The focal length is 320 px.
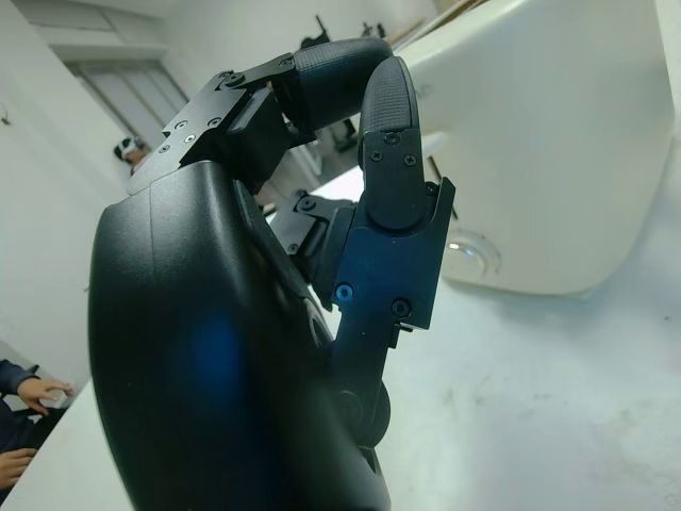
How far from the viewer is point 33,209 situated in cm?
130.9

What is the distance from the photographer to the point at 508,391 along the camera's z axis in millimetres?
159

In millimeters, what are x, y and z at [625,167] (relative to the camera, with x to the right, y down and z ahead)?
(140, -38, 149)

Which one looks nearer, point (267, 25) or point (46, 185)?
point (46, 185)

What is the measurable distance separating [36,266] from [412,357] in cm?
162.3

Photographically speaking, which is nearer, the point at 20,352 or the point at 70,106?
the point at 20,352

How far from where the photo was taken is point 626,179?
0.493 ft

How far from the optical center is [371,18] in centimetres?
216.1

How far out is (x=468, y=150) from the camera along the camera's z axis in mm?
142

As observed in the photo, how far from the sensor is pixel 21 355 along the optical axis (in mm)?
1121

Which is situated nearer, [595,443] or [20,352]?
[595,443]

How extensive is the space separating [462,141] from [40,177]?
6.032 feet

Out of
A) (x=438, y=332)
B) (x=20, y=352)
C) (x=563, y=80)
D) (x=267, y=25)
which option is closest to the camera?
(x=563, y=80)

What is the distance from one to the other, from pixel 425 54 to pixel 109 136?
6.838 ft

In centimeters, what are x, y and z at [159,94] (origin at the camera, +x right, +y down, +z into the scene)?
(-136.4, -120.5, 247.7)

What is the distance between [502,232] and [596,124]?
5.8cm

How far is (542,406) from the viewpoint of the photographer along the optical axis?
146 mm

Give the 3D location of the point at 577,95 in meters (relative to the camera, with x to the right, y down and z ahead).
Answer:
(0.097, -0.060, 0.123)

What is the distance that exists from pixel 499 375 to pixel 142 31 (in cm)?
320.4

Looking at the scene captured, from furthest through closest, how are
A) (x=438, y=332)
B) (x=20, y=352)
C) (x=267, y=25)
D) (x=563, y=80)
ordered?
(x=267, y=25) → (x=20, y=352) → (x=438, y=332) → (x=563, y=80)

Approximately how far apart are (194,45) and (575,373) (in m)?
3.293

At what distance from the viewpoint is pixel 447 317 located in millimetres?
213

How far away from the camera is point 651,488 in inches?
4.14
